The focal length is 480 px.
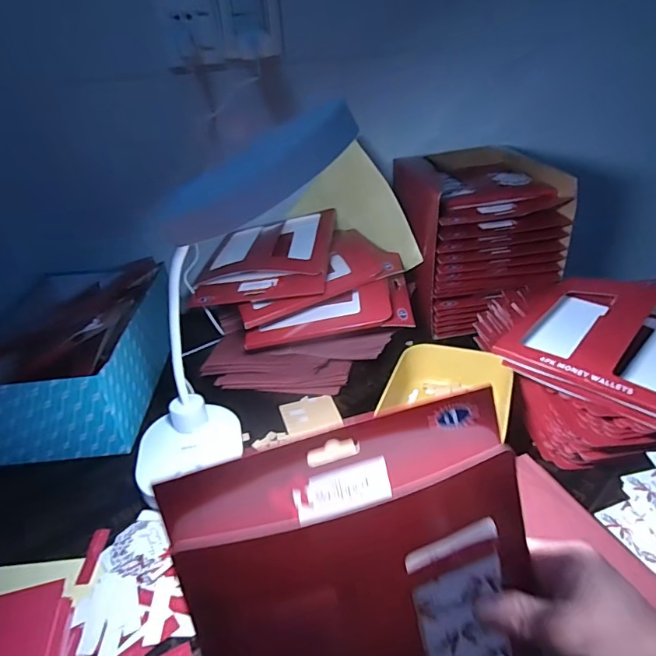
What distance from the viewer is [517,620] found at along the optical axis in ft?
0.866

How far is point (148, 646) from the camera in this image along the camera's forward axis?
1.273 ft

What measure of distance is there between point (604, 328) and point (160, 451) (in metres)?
0.547

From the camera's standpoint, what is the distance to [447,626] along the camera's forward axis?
0.901 feet

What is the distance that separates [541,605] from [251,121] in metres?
0.787

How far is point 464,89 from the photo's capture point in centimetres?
99.2

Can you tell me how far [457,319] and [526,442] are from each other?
0.254 metres

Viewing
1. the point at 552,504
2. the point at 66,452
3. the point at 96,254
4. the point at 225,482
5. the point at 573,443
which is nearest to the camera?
the point at 225,482

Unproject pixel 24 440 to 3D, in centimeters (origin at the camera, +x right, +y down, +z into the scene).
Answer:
(-36.6, 13.7, 57.0)

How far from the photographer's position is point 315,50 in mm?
1158

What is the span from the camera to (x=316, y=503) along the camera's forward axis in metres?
0.264

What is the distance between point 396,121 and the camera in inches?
42.33

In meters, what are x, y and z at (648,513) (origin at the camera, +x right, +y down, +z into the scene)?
(0.295, 0.172, 0.434)

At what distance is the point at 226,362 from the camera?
730 mm

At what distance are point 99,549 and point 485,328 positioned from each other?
1.823 feet

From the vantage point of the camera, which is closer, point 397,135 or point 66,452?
point 66,452

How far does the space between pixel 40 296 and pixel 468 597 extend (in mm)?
687

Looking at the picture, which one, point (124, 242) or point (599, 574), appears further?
point (124, 242)

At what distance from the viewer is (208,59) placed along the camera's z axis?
0.747m

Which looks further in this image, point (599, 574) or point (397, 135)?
point (397, 135)

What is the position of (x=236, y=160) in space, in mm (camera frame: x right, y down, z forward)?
(-157, -285, 843)

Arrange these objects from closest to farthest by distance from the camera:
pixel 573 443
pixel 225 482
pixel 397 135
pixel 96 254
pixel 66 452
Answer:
pixel 225 482
pixel 573 443
pixel 66 452
pixel 96 254
pixel 397 135

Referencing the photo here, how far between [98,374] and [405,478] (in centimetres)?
41.0
